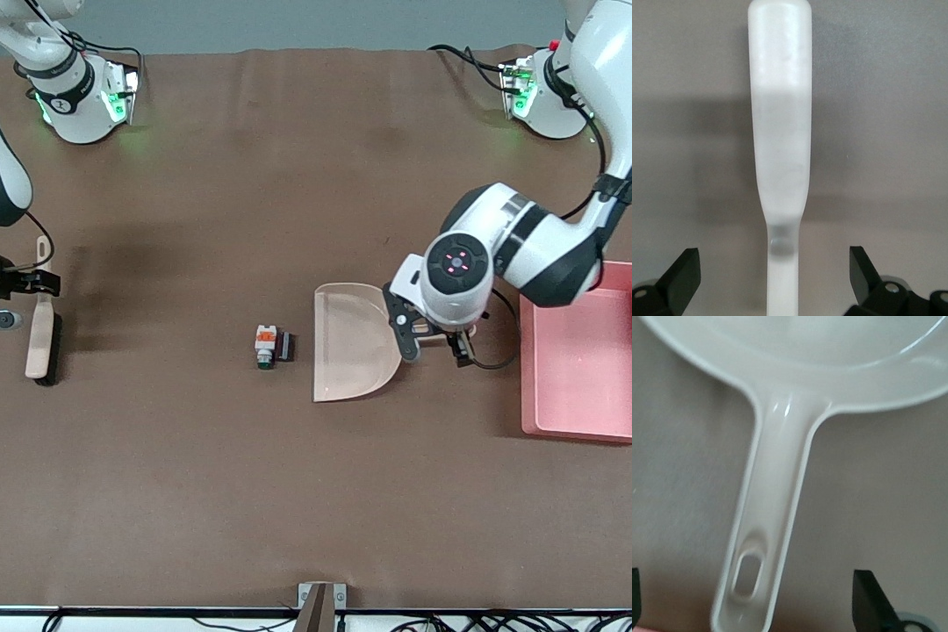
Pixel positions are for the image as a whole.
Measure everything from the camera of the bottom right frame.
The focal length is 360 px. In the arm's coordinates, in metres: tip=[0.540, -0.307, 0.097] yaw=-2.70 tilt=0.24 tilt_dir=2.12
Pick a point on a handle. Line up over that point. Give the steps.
Handle: at (764, 535)
Going straight down, the gripper lands at: (747, 555)
Gap right in the picture ~ 0.009 m
Gap up in the picture ~ 0.010 m
Picture right, in the arm's axes = (cos(yaw), sin(yaw)) = (cos(-2.70), sin(-2.70)) = (-0.904, -0.427)
Picture up, in the arm's axes = (-sin(yaw), cos(yaw)) = (0.427, -0.904)
Move = gap right * picture right + gap up * picture up = 0.009 * (-0.904, -0.427) + 0.010 * (0.427, -0.904) = (-0.004, -0.013) m
Target = tip + move = (0.540, -0.307) + (-0.004, -0.013) = (0.536, -0.320) m
Length of the move = sqrt((-0.004)**2 + (-0.013)**2) = 0.014 m
Lined up before the move (within 0.02 m)? 0.014 < 0.02, so yes
